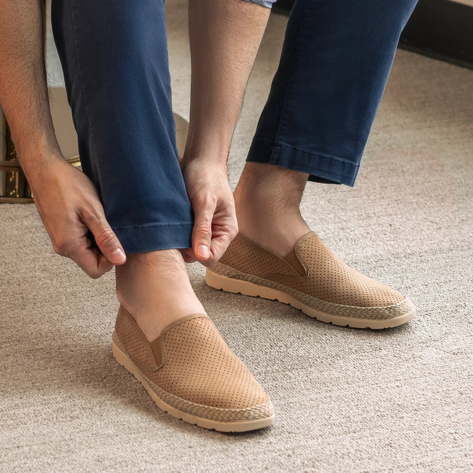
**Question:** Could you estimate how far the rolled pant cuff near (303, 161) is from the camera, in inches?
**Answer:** 45.9 in

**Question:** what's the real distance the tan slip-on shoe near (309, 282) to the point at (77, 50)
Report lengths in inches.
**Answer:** 16.6 in

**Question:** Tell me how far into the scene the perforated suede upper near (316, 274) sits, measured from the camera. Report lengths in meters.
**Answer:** 1.175 m

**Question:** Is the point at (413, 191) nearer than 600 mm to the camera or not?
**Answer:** No

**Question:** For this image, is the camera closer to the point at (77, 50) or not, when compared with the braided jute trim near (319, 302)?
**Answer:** Yes

